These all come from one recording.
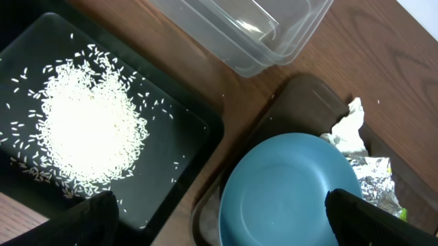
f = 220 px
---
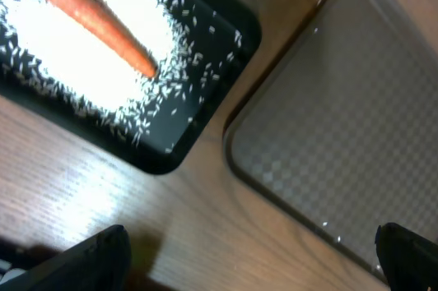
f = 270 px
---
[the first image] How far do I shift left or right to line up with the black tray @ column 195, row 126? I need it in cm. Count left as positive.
3.3
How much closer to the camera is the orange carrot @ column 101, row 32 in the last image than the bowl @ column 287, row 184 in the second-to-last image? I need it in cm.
8.2
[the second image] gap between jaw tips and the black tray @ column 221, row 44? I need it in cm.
24.3
